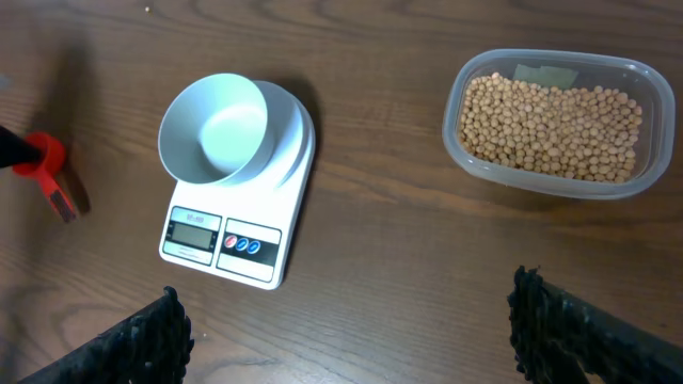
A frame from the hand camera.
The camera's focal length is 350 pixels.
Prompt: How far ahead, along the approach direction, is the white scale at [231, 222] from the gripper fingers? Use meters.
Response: 0.253 m

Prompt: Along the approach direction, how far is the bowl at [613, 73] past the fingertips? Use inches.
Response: 8.7 in

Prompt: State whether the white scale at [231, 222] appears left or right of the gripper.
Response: left

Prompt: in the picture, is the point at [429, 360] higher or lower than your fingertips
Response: lower

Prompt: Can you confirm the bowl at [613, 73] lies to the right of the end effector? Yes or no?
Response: yes

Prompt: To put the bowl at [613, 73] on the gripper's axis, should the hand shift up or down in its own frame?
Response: up

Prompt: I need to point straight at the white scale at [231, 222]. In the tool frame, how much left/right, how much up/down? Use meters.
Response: 0.117 m to the left; 0.116 m down

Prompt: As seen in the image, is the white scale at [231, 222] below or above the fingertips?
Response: above

